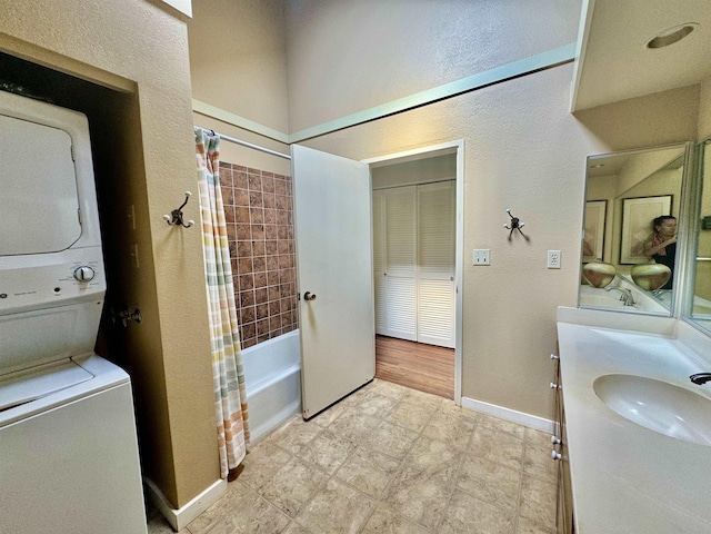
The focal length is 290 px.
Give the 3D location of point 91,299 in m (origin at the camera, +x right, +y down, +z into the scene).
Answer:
(-1.05, 0.13, 1.14)

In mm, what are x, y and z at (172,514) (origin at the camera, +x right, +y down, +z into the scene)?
(-834, 1128, 1312)

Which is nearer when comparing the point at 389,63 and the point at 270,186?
the point at 389,63

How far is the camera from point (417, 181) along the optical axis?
3285 millimetres

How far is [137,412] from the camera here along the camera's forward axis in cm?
147

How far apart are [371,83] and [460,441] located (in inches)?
105

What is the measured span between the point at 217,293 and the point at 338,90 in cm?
199

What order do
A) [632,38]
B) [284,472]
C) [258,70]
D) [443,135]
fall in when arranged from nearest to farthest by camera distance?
1. [632,38]
2. [284,472]
3. [443,135]
4. [258,70]

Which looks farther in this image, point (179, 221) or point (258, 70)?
point (258, 70)

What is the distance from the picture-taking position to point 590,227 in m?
1.66

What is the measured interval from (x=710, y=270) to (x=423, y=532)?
1700 mm

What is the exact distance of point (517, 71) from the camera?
176 cm

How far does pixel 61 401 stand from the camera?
3.05 ft

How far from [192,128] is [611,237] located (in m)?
2.25

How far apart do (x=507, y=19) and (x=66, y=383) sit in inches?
112

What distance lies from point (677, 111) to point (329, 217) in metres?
1.97

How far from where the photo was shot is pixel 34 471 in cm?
88

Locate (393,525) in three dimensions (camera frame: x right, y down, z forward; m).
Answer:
(0.17, 1.17, 1.30)

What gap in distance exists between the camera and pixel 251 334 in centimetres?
245

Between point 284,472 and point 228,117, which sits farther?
point 228,117

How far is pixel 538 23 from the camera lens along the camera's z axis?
168cm

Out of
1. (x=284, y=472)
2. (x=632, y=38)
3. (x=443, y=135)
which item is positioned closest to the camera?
(x=632, y=38)

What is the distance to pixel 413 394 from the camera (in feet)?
7.80
